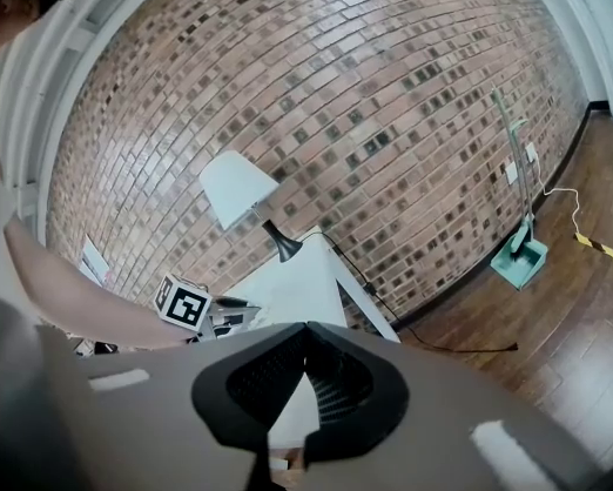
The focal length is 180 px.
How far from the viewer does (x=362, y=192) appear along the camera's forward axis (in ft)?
2.00

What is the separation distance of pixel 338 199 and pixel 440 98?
1.937 ft

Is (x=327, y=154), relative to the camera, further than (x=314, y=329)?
Yes

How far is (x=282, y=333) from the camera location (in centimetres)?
9.0

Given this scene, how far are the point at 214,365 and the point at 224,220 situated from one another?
1.514ft

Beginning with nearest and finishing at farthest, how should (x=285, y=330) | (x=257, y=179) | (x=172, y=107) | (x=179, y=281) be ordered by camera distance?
(x=285, y=330), (x=179, y=281), (x=257, y=179), (x=172, y=107)

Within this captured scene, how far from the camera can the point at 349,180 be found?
0.60m

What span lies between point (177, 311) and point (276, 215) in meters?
0.48

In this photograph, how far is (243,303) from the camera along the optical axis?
37.1cm

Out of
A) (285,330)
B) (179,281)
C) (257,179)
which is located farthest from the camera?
(257,179)

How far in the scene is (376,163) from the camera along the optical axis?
57.1 cm

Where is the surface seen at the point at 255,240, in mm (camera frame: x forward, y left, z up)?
(693, 205, 20)

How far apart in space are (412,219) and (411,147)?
276mm

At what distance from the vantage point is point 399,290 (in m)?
0.77

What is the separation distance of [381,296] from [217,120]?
1005 millimetres

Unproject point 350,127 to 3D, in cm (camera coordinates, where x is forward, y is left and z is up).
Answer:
(52.8, -15.3, 40.6)

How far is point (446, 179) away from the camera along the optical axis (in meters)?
0.57

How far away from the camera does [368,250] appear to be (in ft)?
2.28

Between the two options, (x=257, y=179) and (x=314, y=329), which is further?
(x=257, y=179)

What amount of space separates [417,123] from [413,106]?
0.07 m

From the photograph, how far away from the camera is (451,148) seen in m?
0.53

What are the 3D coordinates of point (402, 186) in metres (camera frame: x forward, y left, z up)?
(0.595, -0.360, 0.220)

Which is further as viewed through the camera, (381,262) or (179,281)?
(381,262)
